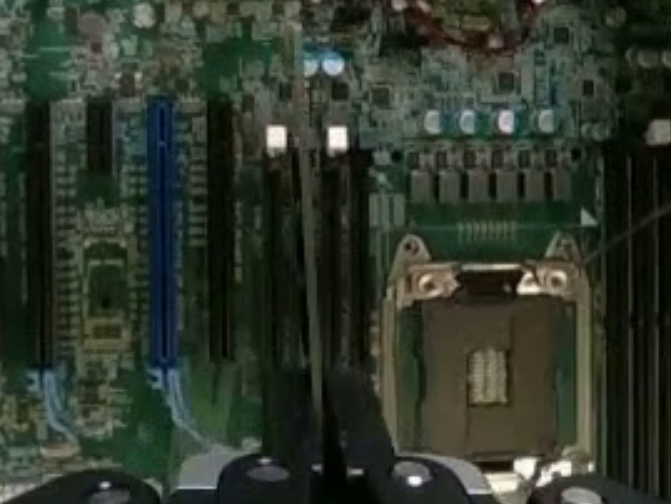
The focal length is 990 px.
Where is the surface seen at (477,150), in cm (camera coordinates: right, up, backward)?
(5.1, 3.7, -36.1)

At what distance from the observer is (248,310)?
0.353 m

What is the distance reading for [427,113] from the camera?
34.8 cm

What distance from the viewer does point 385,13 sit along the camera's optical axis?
34.9 cm

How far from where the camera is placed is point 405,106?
0.355m

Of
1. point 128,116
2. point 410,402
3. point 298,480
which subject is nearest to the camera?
point 298,480

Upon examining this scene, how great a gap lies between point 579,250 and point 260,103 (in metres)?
0.129

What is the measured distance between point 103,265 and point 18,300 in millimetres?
32

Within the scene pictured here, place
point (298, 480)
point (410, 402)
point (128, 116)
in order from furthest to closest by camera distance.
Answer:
1. point (410, 402)
2. point (128, 116)
3. point (298, 480)

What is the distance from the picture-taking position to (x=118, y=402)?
0.349 metres

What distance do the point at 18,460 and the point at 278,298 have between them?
4.21 inches

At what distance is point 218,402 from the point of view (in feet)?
1.165

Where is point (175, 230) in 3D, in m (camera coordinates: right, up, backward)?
(-0.056, 0.008, -0.343)

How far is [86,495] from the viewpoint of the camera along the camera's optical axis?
0.348ft

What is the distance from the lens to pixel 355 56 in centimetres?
34.9

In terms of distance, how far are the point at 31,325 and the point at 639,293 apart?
22.0cm

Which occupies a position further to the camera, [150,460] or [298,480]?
[150,460]

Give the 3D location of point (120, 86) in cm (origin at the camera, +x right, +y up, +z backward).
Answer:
(-7.5, 5.8, -33.6)

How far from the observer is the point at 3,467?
34.4 cm

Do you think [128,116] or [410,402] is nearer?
[128,116]

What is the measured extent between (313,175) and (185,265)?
5.5cm
